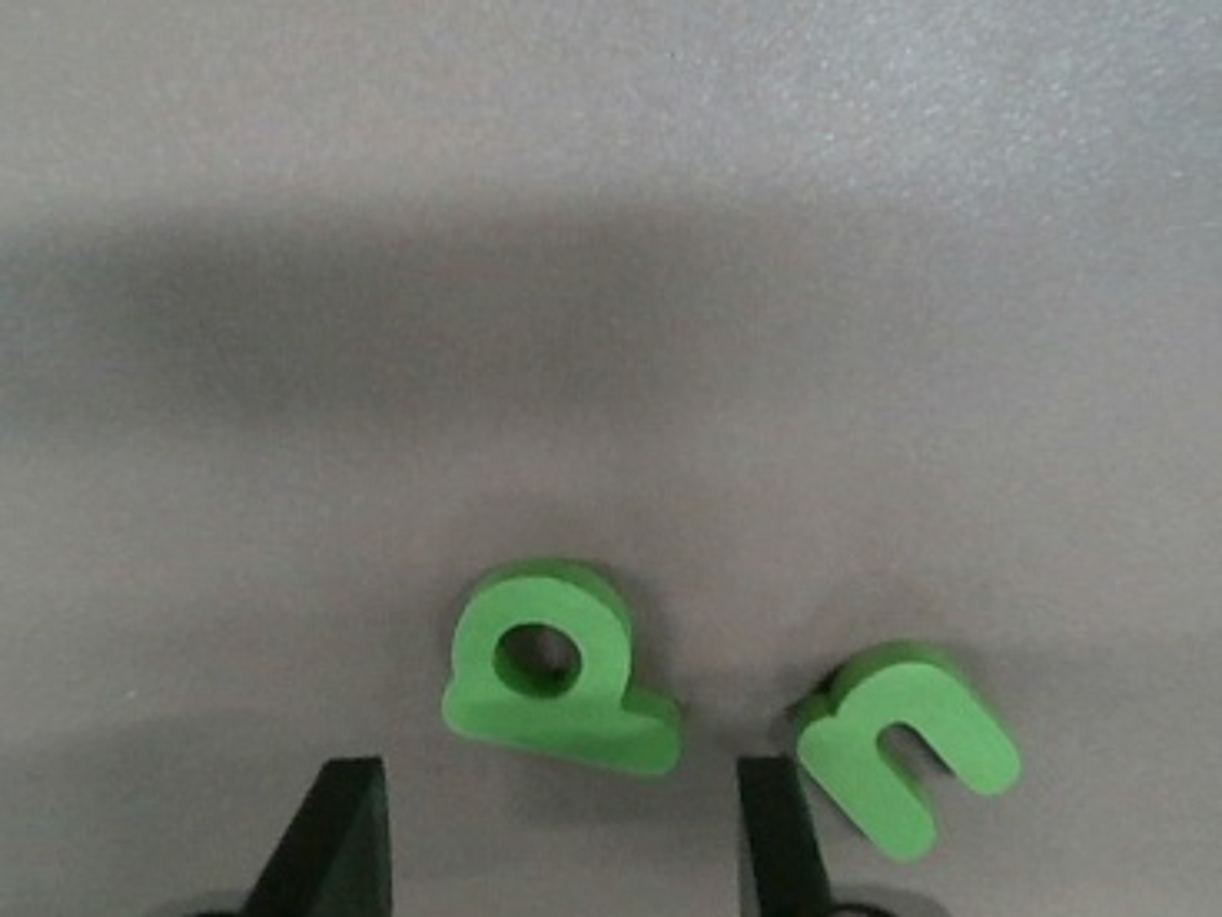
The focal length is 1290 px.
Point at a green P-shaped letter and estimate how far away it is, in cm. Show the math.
Location: (582, 712)
Edges: (554, 753), (594, 571)
Apparent span = sqrt((594 - 554)**2 + (753 - 571)**2) = 186 px
Real span ~ 2.4 cm
Depth = focal length * real span / apparent span = 1290 * 2.4 / 186 = 16.6 cm
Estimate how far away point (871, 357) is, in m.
0.168
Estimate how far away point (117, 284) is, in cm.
16.9
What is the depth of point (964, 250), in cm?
16.6
